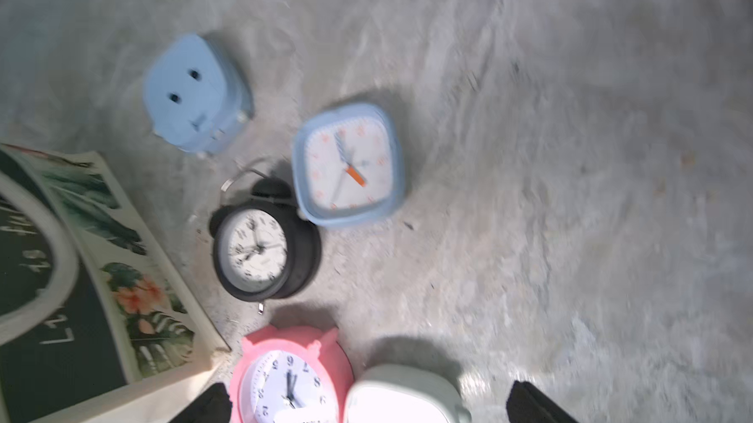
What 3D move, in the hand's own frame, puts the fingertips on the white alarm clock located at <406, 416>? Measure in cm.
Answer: Right by 2.9 cm / down by 11.6 cm / forward by 7.0 cm.
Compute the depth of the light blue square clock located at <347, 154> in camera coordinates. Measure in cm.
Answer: ~25.4 cm.
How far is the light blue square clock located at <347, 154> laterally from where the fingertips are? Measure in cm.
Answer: Left by 1.8 cm.
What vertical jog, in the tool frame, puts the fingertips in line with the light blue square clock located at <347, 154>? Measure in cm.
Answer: Up by 3.8 cm.
